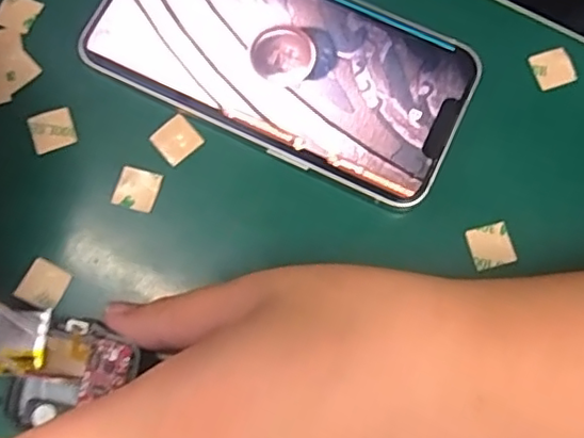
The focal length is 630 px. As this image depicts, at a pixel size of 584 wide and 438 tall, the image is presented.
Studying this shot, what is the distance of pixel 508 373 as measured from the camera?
16.8 centimetres

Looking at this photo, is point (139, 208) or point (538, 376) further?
point (139, 208)

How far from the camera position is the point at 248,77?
0.787ft

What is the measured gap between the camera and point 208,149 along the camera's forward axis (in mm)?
242

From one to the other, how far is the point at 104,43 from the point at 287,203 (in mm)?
94

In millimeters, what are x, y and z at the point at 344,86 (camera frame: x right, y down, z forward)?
(20, -51, 238)

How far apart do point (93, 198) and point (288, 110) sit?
0.080m

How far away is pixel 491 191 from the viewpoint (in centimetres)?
23.9

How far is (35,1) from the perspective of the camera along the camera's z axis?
25.5cm

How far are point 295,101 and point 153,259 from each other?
0.079 metres

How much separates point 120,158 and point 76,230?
3.2 cm

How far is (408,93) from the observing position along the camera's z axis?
23.7 centimetres

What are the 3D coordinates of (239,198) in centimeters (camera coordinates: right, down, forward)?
(-2.0, -0.8, 24.1)

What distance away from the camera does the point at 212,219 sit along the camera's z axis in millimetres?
239

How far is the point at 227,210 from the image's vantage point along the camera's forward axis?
0.240 meters

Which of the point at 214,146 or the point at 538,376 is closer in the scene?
the point at 538,376

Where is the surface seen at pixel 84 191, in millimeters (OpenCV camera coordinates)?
(-78, -11, 238)

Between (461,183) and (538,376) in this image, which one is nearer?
(538,376)

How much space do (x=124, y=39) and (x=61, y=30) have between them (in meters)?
0.029

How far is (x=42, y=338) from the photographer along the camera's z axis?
21.0cm

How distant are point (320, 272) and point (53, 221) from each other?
0.108 m
